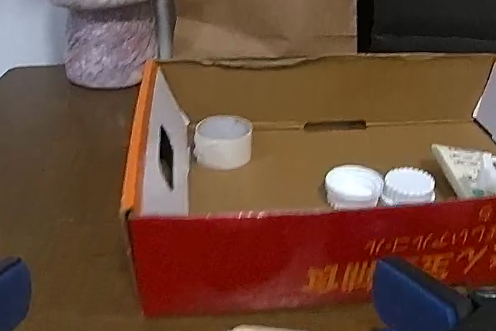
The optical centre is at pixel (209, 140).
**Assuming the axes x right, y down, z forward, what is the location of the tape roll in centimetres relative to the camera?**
(1.6, 0.9, 43.1)

